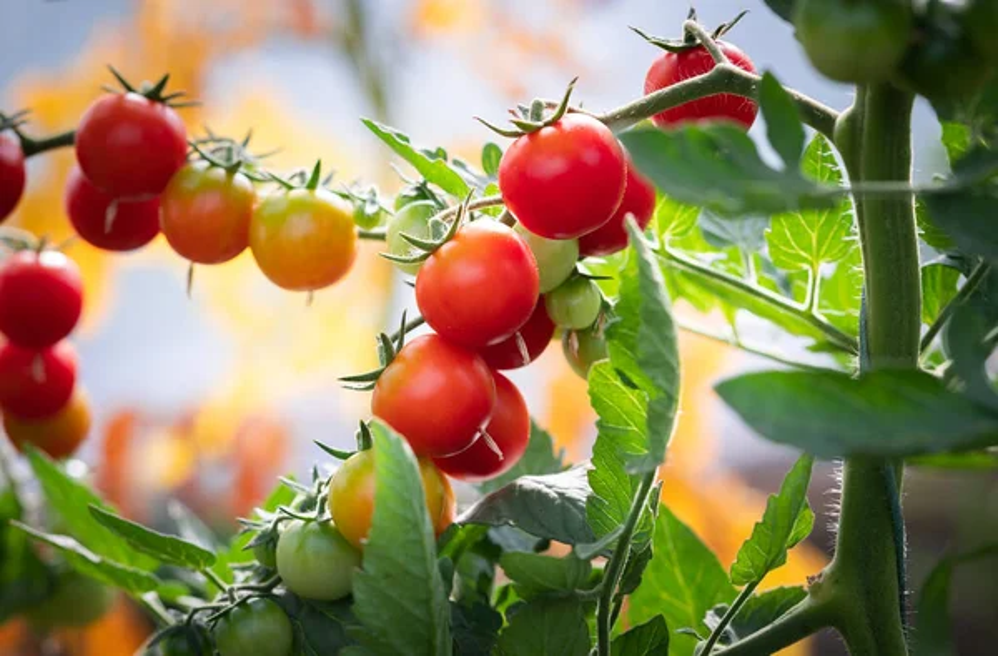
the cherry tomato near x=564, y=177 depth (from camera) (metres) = 0.359
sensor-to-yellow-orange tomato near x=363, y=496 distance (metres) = 0.371
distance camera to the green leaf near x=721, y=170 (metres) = 0.292
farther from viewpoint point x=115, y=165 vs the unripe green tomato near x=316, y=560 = point x=115, y=165
